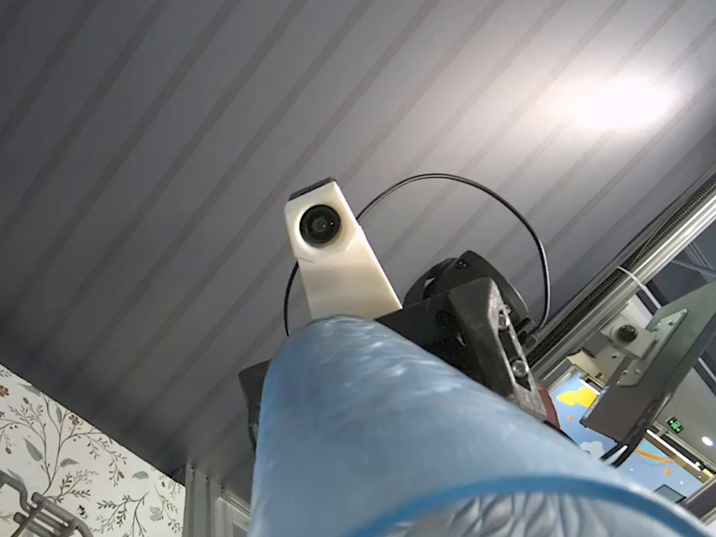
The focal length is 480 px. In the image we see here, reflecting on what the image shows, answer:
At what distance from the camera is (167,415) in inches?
25.72

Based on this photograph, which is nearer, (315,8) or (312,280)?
(312,280)

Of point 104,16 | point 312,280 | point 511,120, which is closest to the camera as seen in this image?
point 312,280

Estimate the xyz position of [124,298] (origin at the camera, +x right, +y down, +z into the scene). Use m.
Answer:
(-0.310, 0.037, 0.588)

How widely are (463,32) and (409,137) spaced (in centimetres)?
12.2

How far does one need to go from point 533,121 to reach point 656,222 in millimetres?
241

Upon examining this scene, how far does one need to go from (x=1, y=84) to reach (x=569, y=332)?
0.803m

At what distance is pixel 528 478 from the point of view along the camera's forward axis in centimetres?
7.1

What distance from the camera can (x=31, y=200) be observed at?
52.2cm

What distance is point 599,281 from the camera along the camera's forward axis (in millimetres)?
782

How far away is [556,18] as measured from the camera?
65.4 cm

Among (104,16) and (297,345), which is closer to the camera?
(297,345)

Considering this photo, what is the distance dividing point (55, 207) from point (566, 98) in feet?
2.128

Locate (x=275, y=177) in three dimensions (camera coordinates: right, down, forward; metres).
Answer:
(-0.108, -0.106, 0.605)

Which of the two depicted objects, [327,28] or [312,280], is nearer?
[312,280]

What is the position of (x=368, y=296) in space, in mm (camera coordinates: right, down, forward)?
(3, 15, 270)

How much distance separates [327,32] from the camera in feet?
1.891

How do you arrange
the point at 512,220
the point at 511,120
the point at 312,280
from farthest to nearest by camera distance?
1. the point at 512,220
2. the point at 511,120
3. the point at 312,280

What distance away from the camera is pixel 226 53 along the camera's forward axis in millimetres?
548

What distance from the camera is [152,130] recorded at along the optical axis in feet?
1.786

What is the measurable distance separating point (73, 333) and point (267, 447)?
0.582m

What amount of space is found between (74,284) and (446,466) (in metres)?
0.620

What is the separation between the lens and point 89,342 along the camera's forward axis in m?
0.590
